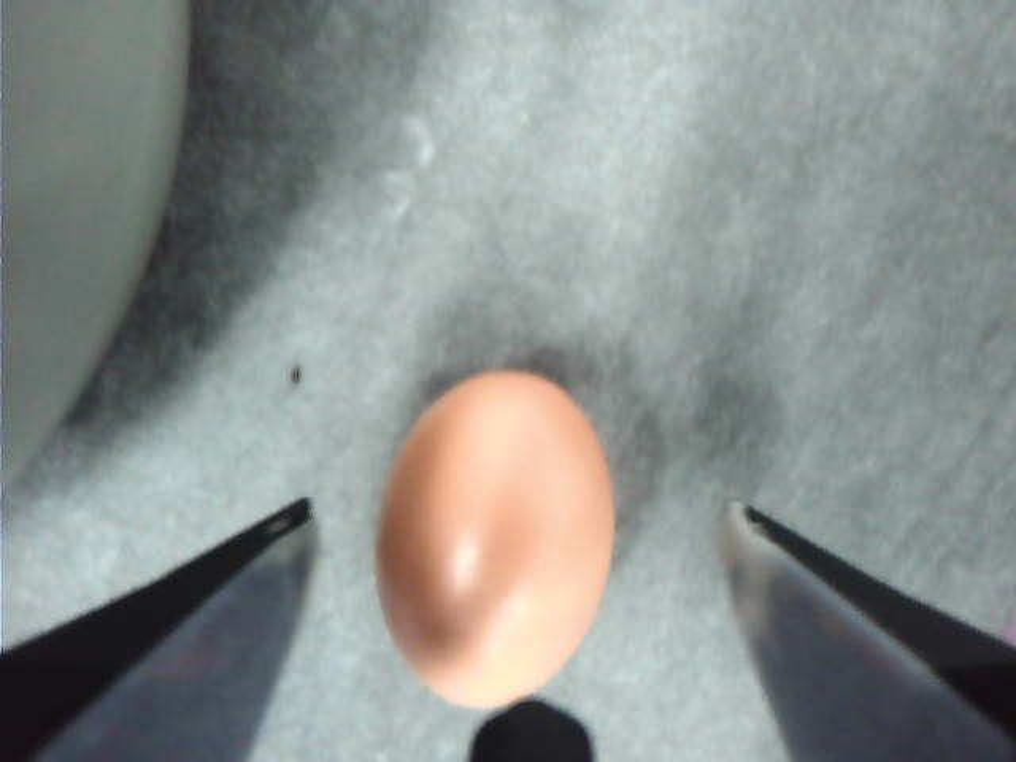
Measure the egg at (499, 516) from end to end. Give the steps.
Physical size: about 5.9 cm
Opposite edges: (462, 703), (528, 373)
Apparent size = sqrt((528 - 462)^2 + (703 - 373)^2) = 337 px
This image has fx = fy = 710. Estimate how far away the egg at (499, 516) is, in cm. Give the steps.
Distance from the camera = focal length * physical size / apparent size = 710 * 5.9 / 337 = 12.4 cm
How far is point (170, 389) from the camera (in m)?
0.163
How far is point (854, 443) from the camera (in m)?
0.150
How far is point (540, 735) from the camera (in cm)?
15.2
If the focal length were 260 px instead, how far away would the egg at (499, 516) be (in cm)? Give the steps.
Distance from the camera = focal length * physical size / apparent size = 260 * 5.9 / 337 = 4.6 cm
